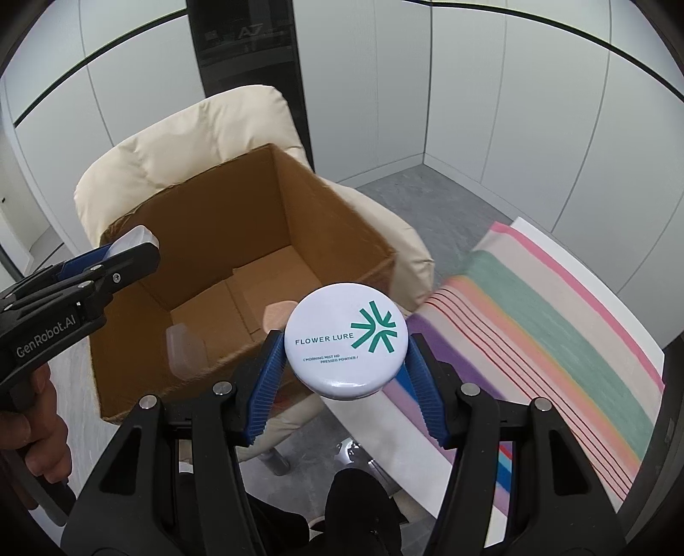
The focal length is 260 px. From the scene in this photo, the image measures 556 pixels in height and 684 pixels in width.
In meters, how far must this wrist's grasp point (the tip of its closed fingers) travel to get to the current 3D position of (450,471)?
0.249

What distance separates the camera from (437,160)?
139.9 cm

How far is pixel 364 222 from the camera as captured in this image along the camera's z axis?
233 mm

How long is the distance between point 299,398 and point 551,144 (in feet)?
4.064

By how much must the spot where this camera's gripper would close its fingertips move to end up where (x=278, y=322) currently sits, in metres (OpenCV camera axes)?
(-0.097, 0.042, 0.248)

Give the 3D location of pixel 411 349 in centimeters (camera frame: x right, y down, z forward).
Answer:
(2.9, 3.4, 10.7)

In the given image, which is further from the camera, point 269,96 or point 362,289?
point 269,96

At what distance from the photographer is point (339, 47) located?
779mm

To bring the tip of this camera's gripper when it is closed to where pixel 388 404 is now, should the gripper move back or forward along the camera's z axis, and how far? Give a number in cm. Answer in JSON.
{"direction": "forward", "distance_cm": 15.3}

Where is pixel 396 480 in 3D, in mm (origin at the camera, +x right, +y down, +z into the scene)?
(60, 238, 221)

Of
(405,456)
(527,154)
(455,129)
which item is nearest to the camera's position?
(405,456)

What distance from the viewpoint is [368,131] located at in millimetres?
1155

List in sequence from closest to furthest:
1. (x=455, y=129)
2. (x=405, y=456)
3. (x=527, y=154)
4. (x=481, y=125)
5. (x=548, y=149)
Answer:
(x=405, y=456) → (x=548, y=149) → (x=527, y=154) → (x=481, y=125) → (x=455, y=129)

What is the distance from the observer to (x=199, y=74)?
59.6 centimetres

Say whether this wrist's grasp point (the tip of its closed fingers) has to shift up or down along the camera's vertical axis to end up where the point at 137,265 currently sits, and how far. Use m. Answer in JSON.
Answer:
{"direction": "up", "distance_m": 0.039}

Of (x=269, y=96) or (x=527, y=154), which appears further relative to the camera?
(x=527, y=154)

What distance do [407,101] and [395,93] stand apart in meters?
0.102

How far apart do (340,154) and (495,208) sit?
85.3 cm

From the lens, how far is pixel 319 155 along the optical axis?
1107mm

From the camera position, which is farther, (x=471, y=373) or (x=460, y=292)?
(x=460, y=292)

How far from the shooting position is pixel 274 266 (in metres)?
0.472

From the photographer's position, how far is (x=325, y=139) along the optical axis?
1.070 meters

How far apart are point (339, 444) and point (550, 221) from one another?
124.7cm

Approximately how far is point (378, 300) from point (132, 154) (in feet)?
1.833

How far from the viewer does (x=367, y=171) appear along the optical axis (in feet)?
4.353

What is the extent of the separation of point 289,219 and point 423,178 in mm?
1183

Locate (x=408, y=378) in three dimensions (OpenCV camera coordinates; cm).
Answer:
(8.1, 13.5, 29.9)
